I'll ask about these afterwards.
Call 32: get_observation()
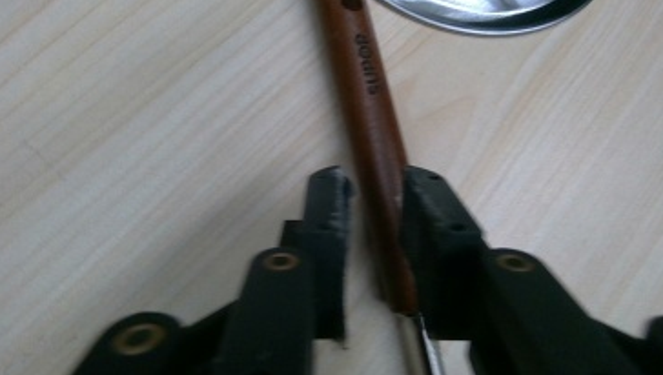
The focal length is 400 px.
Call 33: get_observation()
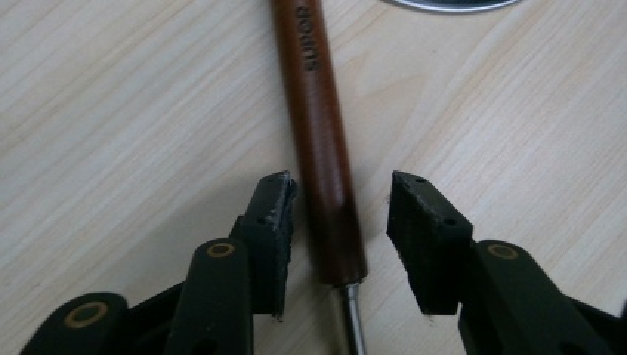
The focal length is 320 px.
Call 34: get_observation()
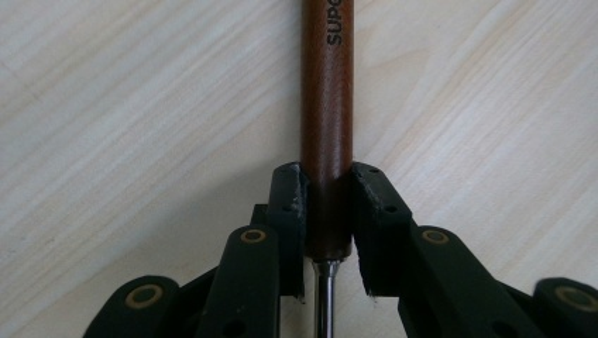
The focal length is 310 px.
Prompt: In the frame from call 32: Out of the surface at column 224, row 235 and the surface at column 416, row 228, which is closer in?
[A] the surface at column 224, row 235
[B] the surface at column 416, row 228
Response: B

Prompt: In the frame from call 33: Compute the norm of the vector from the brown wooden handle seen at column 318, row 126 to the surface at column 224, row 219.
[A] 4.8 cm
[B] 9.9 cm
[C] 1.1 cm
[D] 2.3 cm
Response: A

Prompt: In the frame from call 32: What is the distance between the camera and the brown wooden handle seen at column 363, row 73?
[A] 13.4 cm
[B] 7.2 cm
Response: A

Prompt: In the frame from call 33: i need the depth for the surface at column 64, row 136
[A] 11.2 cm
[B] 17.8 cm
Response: A

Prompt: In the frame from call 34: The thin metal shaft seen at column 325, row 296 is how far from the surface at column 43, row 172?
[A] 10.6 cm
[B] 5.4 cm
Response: A

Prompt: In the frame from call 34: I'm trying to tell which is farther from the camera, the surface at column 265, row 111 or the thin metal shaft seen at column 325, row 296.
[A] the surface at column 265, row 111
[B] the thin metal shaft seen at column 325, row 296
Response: A

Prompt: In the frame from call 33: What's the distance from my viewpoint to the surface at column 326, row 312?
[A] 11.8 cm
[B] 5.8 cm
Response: A

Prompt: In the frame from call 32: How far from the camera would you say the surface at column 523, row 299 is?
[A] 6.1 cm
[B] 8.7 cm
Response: A

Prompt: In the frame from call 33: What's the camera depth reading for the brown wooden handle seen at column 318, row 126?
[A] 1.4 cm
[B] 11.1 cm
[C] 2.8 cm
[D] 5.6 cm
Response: B

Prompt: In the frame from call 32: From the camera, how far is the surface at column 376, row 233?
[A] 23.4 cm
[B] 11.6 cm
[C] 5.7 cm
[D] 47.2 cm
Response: B

